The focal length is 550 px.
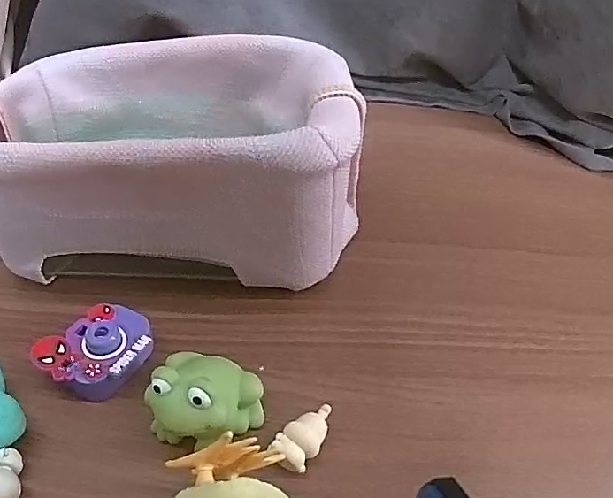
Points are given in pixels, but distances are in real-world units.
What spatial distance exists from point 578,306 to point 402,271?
13.5 cm

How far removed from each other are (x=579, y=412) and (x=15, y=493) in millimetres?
323

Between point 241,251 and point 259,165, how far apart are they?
0.06 meters

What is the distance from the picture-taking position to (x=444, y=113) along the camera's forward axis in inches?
21.52

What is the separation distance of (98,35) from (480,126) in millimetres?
398

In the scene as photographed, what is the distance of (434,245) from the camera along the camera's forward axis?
0.39 metres

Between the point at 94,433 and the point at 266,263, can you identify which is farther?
the point at 266,263

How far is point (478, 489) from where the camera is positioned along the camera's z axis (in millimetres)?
254

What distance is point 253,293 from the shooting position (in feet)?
1.12

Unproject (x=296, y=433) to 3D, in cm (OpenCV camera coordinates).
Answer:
(-0.3, 8.8, 25.1)

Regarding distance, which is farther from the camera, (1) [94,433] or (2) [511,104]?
(2) [511,104]

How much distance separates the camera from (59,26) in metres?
0.48

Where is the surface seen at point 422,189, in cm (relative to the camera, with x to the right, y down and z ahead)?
(9.5, -4.9, 43.9)

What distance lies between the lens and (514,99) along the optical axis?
1.764ft

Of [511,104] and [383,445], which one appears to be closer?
[383,445]

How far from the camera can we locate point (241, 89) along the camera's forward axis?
367mm

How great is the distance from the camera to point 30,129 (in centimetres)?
34.9
